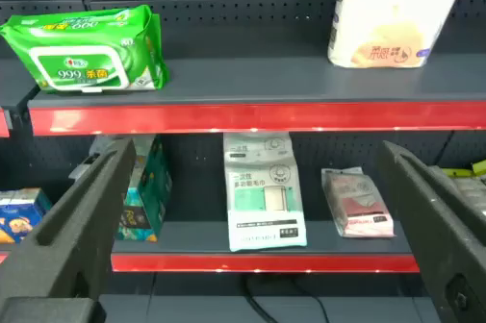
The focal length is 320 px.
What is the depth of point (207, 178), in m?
0.912
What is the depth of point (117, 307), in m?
1.017
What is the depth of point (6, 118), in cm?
48.3
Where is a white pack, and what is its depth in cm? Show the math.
Pixel: (261, 173)
Edges: (227, 192), (299, 188)
Size in pixels = √((299 − 227)² + (192 − 188)²) = 72 px
Physical size ≈ 17.0 cm
Depth = focal length × physical size / size in pixels = 320 × 17.0 / 72 = 75.6 cm
